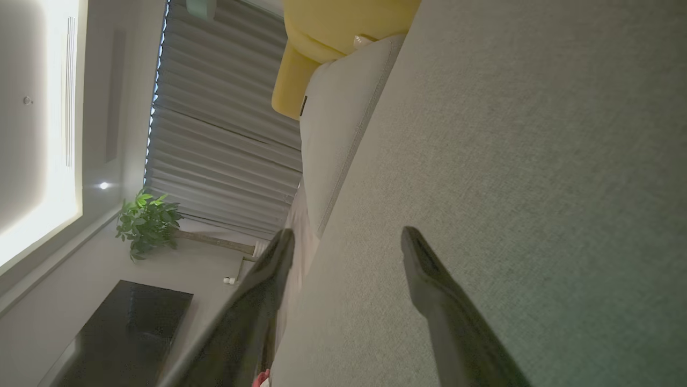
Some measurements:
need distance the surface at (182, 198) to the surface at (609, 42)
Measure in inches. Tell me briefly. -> The surface at (609, 42) lies at a distance from the surface at (182, 198) of about 184.2 inches.
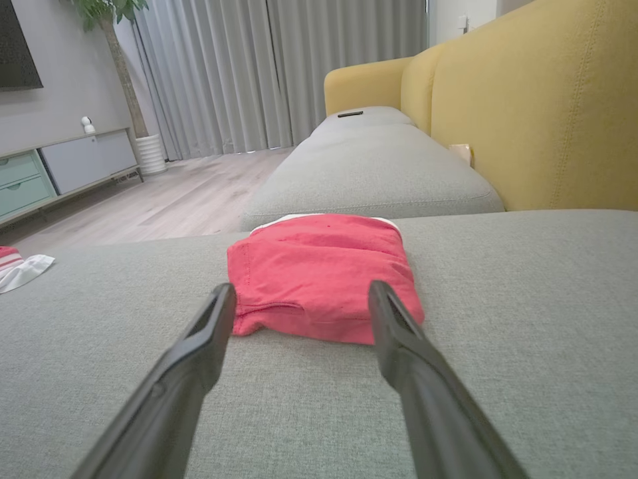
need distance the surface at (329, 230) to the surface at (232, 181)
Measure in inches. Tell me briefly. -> The surface at (232, 181) lies at a distance from the surface at (329, 230) of about 96.3 inches.
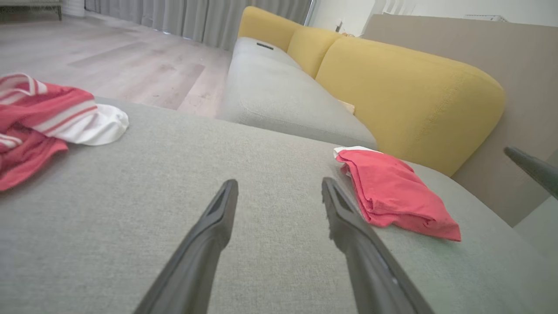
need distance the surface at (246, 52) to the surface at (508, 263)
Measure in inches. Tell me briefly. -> The surface at (508, 263) lies at a distance from the surface at (246, 52) of about 64.5 inches.
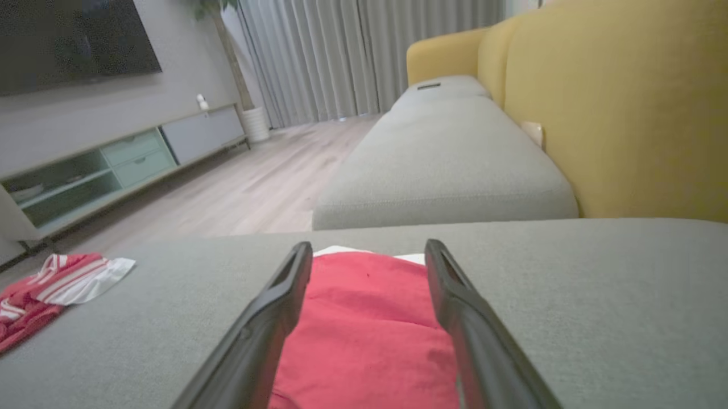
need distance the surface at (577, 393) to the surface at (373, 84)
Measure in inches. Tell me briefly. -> The surface at (373, 84) lies at a distance from the surface at (577, 393) of about 153.6 inches.
